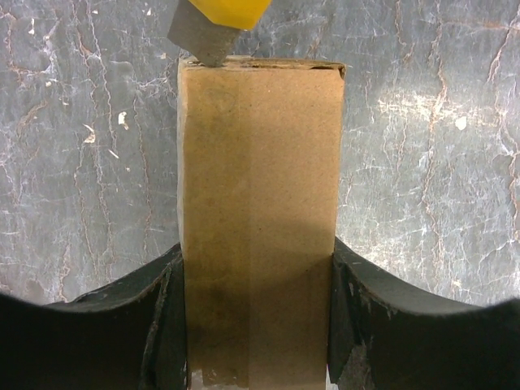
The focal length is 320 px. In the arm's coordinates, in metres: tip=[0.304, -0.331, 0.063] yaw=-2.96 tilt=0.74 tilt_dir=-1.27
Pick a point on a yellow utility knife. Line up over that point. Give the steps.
Yellow utility knife: pixel (206, 28)
Going straight down, the gripper lands at: (259, 237)
Gap right in the image ≈ -0.007 m
Gap up in the image ≈ 0.072 m
Image right, in the arm's axes = (cos(yaw), sin(yaw)) = (cos(-2.96), sin(-2.96)) = (-0.984, -0.181)
Image up, in the arm's axes = (-sin(yaw), cos(yaw)) = (0.181, -0.984)
Move = gap right × image right + gap up × image up = -0.007 × (-0.984, -0.181) + 0.072 × (0.181, -0.984) = (0.020, -0.070) m
Goal = tip + move = (0.304, -0.331) + (0.020, -0.070) = (0.324, -0.401) m
Distance to move = √(0.020² + (-0.070)²) = 0.073 m
Lined up before the move (within 0.02 m)? 0.073 ≥ 0.02, so no
